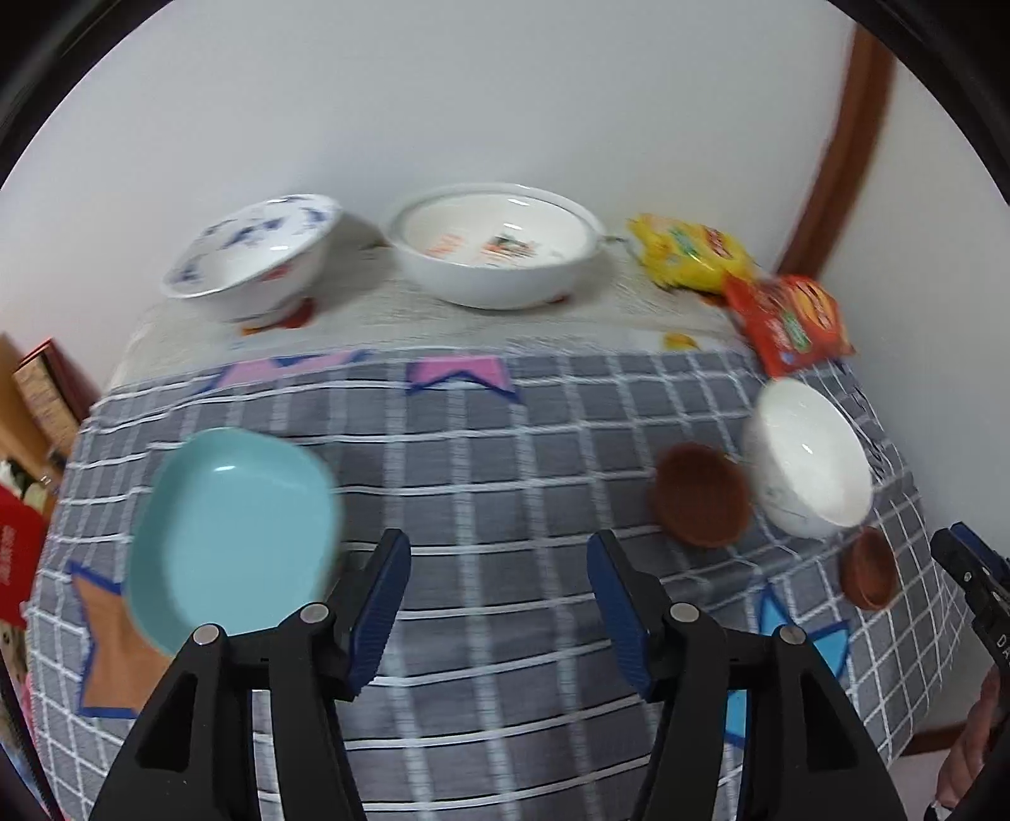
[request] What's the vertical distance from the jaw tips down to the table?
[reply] 8.6 centimeters
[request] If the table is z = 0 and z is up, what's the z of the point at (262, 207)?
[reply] 7.9 centimeters
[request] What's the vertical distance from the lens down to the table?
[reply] 21.4 centimeters
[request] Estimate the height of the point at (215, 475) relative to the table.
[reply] 1.8 centimeters
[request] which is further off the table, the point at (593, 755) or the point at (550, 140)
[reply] the point at (550, 140)
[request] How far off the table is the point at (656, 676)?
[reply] 14.1 centimeters
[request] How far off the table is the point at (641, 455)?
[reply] 0.0 centimeters
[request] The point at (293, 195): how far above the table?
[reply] 8.4 centimeters
